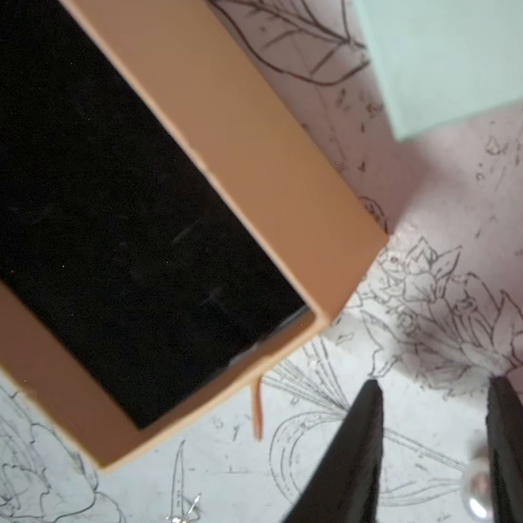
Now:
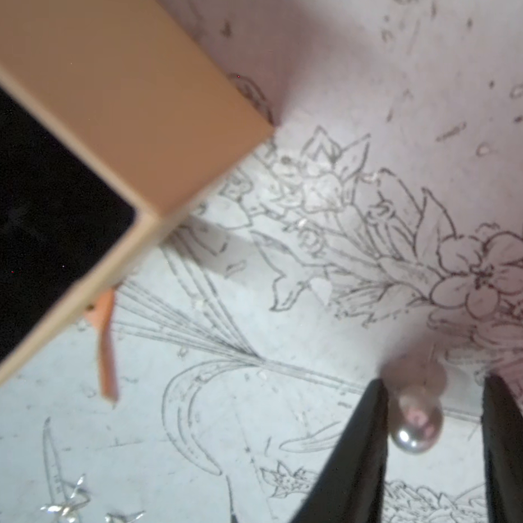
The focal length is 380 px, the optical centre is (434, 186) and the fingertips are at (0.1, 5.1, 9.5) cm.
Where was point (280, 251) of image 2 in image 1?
[381, 329]
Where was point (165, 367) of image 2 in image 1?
[279, 411]
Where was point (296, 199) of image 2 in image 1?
[399, 289]
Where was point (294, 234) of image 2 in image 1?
[394, 316]
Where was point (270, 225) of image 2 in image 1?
[376, 307]
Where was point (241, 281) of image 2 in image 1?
[347, 349]
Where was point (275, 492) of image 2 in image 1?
out of view
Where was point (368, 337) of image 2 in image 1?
[446, 409]
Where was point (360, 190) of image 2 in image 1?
[450, 287]
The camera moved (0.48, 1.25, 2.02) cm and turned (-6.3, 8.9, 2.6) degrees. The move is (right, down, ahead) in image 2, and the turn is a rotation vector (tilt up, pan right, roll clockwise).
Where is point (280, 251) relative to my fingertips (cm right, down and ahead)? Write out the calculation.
Same point in image 1: (381, 329)
Lens distortion: small
With the camera's turn undone = (381, 329) rotated by (6.3, -8.9, -2.6) degrees = (328, 290)
Parallax in x = 328 - 280 = 48 px
Pixels from centre = 328 - 434 = -106 px
Depth = (focal length × move right - pixels from centre × move ahead) / parallax = (380 × 0.48 - (-106) × 2.02) / 48 = (182.4 - (-214.12)) / 48 = 396.52 / 48 = 8.3 cm
Right of the camera = (x - centre x) × depth / focal length = (280 - 434) × 8.3 / 380 = -3.4 cm
Down from the camera = (y - centre y) × depth / focal length = (251 - 186) × 8.3 / 380 = 1.4 cm
From the fingertips = (right, down, depth) - fingertips = (-3.4, 1.4, 8.3) - (0.1, 5.1, 9.5) = (-3.5, -3.7, -1.2) cm
Between the fingers? no
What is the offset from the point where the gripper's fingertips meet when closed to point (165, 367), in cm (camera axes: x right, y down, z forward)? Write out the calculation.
Same point in image 1: (279, 411)
Lens distortion: small
With the camera's turn undone = (279, 411) rotated by (6.3, -8.9, -2.6) degrees = (227, 380)
Parallax in x = 227 - 165 = 62 px
Pixels from centre = 227 - 434 = -207 px
Depth = (focal length × move right - pixels from centre × move ahead) / parallax = (380 × 0.48 - (-207) × 2.02) / 62 = (182.4 - (-418.14)) / 62 = 600.54 / 62 = 9.7 cm
Right of the camera ≈ -6.9 cm
Down from the camera ≈ 4.3 cm
From the fingertips = (right, down, depth) - fingertips = (-6.9, 4.3, 9.7) - (0.1, 5.1, 9.5) = (-7.0, -0.8, 0.2) cm
Between the fingers? no
